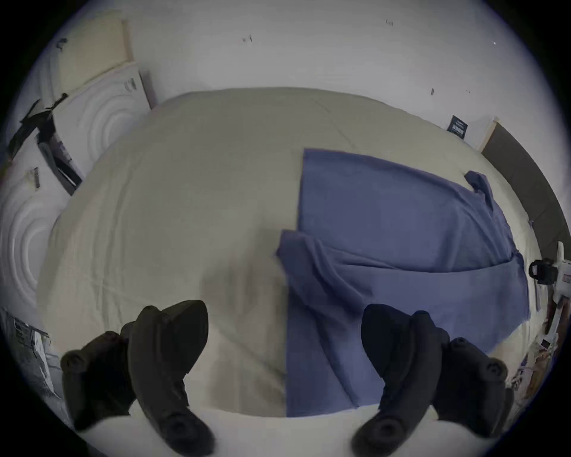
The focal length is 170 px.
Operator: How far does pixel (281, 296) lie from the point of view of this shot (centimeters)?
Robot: 14.3 centimetres.
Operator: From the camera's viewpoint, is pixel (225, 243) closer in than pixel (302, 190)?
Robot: Yes.
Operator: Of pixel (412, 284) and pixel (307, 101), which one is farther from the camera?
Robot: Pixel (307, 101).
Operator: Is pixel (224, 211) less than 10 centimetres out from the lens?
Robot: No.
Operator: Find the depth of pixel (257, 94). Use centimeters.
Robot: 49.7 centimetres.
